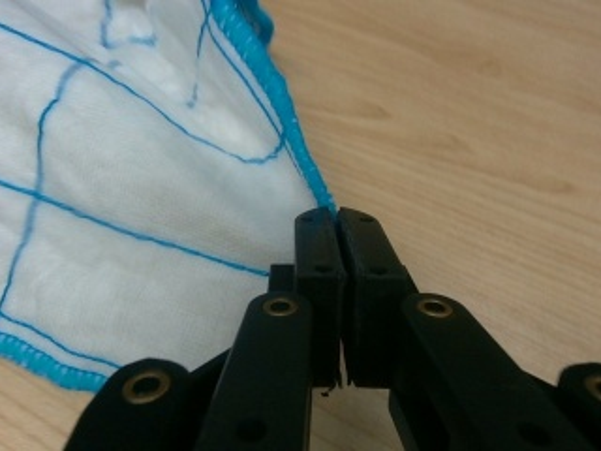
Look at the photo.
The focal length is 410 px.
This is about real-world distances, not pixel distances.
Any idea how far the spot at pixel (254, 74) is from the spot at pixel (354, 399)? About 12.5 centimetres
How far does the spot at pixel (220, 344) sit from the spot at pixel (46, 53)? About 13.8 centimetres
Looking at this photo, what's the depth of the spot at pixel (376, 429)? About 12.1 centimetres
